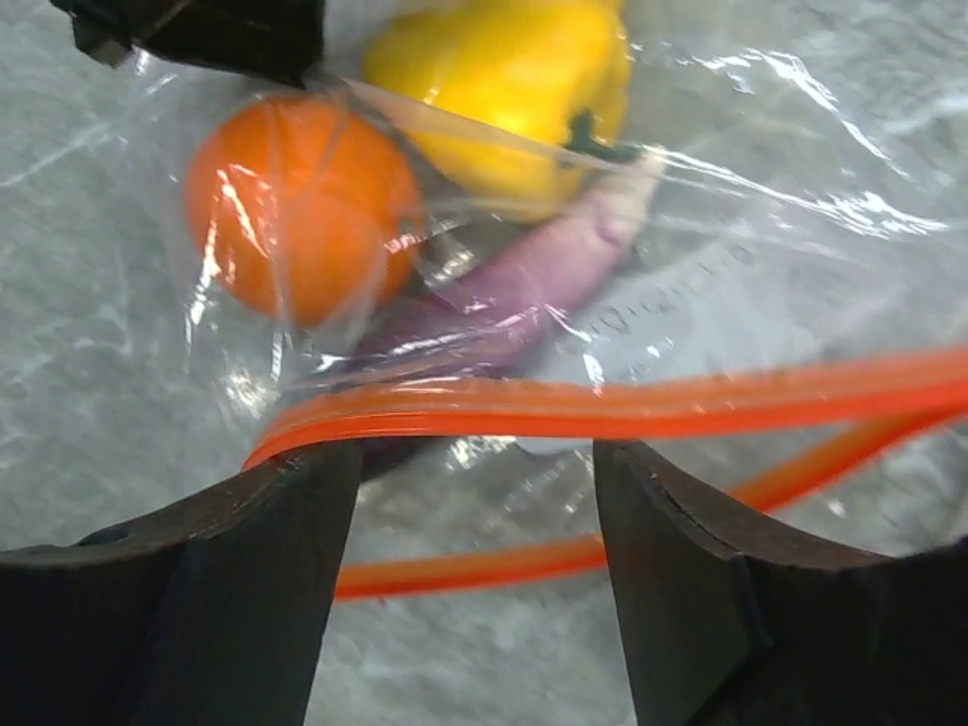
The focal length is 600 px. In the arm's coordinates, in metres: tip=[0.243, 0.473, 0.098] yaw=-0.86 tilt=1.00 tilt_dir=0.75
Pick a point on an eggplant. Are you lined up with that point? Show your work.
Eggplant: pixel (501, 295)
Spot straight below the gripper: (498, 434)
Gap right in the image ≈ 0.002 m
Gap up in the image ≈ 0.051 m
Image right, in the arm's axes = (cos(yaw), sin(yaw)) = (cos(-0.86), sin(-0.86)) = (0.652, -0.758)
Image up, in the arm's axes = (-sin(yaw), cos(yaw)) = (0.758, 0.652)
Move = gap right × image right + gap up × image up = 0.002 × (0.652, -0.758) + 0.051 × (0.758, 0.652) = (0.040, 0.032) m
Goal = tip + move = (0.243, 0.473) + (0.040, 0.032) = (0.283, 0.505) m
Length of the move = √(0.040² + 0.032²) = 0.051 m
Lined up (within 0.02 m)? 0.051 ≥ 0.02, so no
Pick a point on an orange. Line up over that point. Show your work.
Orange: pixel (303, 204)
Spot straight below the gripper: (498, 434)
Gap right in the image ≈ -0.054 m
Gap up in the image ≈ 0.068 m
Image right, in the arm's axes = (cos(yaw), sin(yaw)) = (cos(-0.86), sin(-0.86)) = (0.652, -0.758)
Image up, in the arm's axes = (-sin(yaw), cos(yaw)) = (0.758, 0.652)
Move = gap right × image right + gap up × image up = -0.054 × (0.652, -0.758) + 0.068 × (0.758, 0.652) = (0.016, 0.085) m
Goal = tip + move = (0.243, 0.473) + (0.016, 0.085) = (0.259, 0.558) m
Length of the move = √(0.016² + 0.085²) = 0.086 m
Lined up before moving (within 0.02 m)? 0.086 ≥ 0.02, so no
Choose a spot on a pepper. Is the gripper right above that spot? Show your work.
Pepper: pixel (505, 83)
Spot straight below the gripper: (498, 434)
Gap right in the image ≈ 0.006 m
Gap up in the image ≈ 0.108 m
Image right, in the arm's axes = (cos(yaw), sin(yaw)) = (cos(-0.86), sin(-0.86)) = (0.652, -0.758)
Image up, in the arm's axes = (-sin(yaw), cos(yaw)) = (0.758, 0.652)
Move = gap right × image right + gap up × image up = 0.006 × (0.652, -0.758) + 0.108 × (0.758, 0.652) = (0.086, 0.066) m
Goal = tip + move = (0.243, 0.473) + (0.086, 0.066) = (0.329, 0.539) m
Length of the move = √(0.086² + 0.066²) = 0.108 m
Lined up (within 0.02 m)? 0.108 ≥ 0.02, so no
